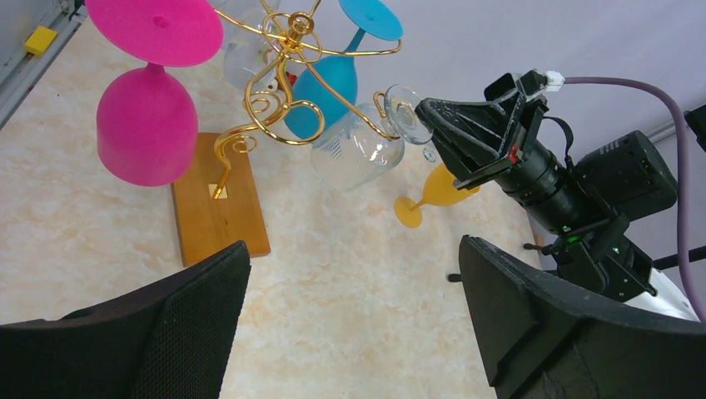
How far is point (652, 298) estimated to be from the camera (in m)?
0.322

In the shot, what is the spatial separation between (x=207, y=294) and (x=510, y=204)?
103.4 centimetres

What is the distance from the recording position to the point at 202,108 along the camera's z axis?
614 mm

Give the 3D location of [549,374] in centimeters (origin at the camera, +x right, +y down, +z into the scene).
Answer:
(4.3, 4.0, 8.1)

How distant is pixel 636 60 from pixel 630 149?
22.61 inches

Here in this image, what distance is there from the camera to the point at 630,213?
0.322 meters

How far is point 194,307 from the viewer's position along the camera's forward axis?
0.097 m

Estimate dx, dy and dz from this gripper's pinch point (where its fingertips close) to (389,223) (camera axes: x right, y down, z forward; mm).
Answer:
(61, 28, 580)

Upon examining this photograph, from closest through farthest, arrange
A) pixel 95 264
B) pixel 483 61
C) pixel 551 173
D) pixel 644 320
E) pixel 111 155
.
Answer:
pixel 644 320
pixel 111 155
pixel 551 173
pixel 95 264
pixel 483 61

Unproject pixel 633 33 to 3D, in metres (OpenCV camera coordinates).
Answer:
(0.517, -0.312, 0.668)

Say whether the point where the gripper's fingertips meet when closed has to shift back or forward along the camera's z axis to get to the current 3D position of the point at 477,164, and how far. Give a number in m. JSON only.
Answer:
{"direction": "forward", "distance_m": 0.184}

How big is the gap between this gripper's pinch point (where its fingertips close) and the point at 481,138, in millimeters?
225

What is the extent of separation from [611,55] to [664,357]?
2.807 feet

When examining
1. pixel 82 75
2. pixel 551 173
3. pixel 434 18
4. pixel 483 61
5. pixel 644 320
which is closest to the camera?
pixel 644 320

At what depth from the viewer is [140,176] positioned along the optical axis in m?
0.313

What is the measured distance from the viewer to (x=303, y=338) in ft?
1.731

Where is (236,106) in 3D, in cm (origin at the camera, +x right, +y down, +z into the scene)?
(-22.3, -17.0, 65.6)

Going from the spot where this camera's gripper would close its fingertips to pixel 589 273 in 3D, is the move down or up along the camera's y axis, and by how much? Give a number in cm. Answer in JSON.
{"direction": "down", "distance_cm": 5.1}

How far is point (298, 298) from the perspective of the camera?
55.2 cm

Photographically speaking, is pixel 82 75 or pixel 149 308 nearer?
pixel 149 308

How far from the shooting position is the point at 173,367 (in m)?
0.086

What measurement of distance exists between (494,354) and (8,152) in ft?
1.906

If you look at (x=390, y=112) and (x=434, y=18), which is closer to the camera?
(x=390, y=112)

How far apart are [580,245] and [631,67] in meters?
0.607

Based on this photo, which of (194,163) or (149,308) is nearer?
(149,308)

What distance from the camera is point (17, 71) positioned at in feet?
1.644

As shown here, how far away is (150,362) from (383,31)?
1.164ft
